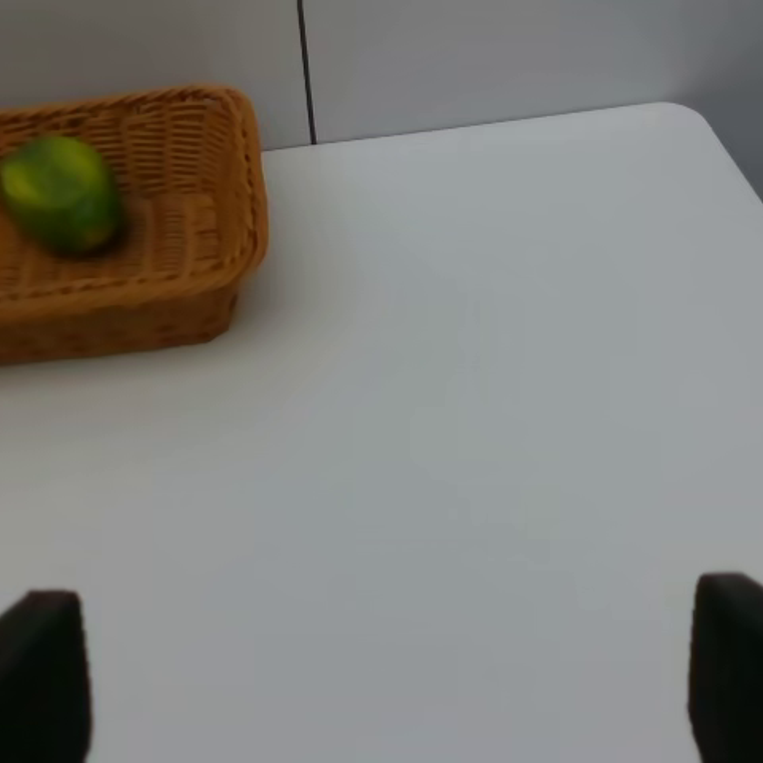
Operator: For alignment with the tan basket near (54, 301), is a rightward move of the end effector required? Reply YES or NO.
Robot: NO
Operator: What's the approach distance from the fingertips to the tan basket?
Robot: 35.7 centimeters
